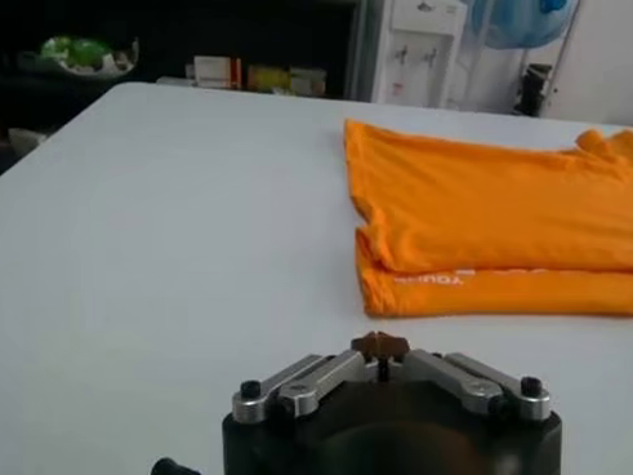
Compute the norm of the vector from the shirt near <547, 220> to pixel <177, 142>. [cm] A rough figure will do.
39 cm
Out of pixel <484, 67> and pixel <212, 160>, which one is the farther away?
Pixel <484, 67>
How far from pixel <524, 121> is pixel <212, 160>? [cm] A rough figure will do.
48 cm
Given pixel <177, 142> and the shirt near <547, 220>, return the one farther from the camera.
Pixel <177, 142>
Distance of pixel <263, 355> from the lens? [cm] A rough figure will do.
25 cm
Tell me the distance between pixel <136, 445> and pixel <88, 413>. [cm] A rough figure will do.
3 cm
